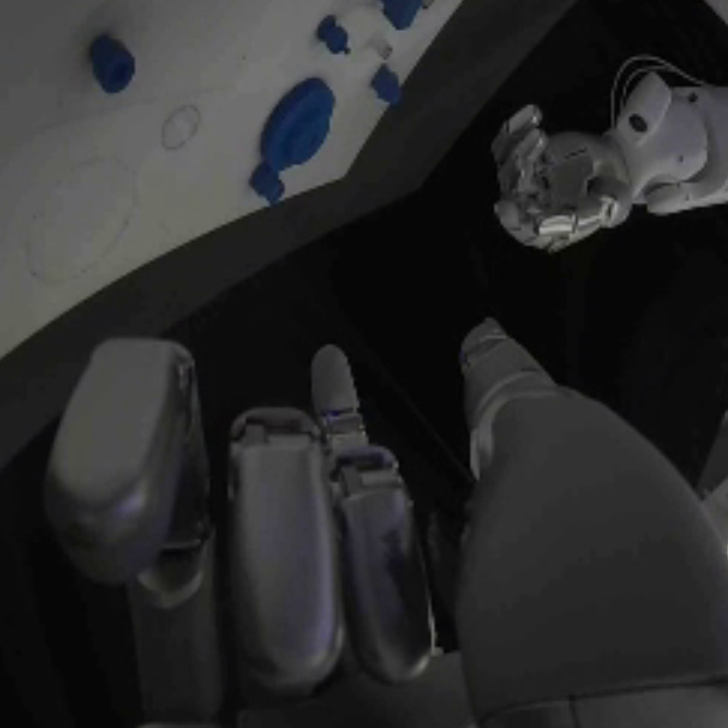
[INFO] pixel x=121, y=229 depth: 21 centimetres.
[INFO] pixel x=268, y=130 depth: 26 centimetres.
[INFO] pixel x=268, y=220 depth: 38 centimetres.
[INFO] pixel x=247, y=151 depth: 26 centimetres.
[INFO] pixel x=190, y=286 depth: 33 centimetres.
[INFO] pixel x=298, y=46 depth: 22 centimetres.
